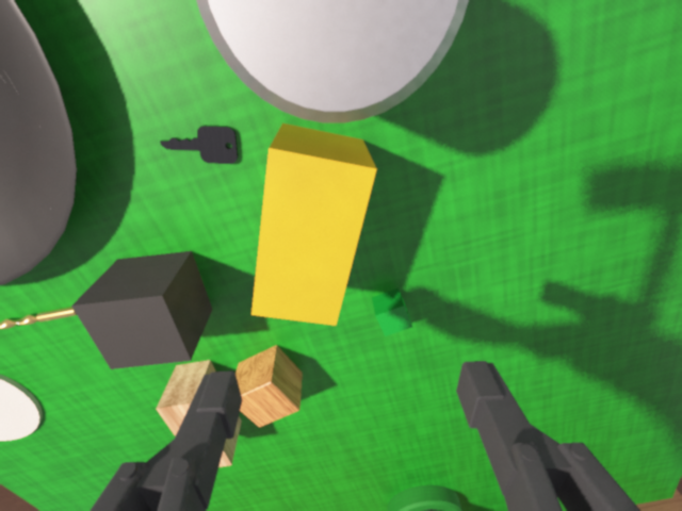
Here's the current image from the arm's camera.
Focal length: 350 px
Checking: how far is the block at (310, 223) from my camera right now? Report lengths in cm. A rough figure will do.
17
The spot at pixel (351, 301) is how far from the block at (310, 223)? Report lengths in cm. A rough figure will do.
12
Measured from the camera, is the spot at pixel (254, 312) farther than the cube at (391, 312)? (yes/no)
No.
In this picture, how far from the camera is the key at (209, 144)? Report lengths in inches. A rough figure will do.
8
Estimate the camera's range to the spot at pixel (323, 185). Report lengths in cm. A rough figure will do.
16
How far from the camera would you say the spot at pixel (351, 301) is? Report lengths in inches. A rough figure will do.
11
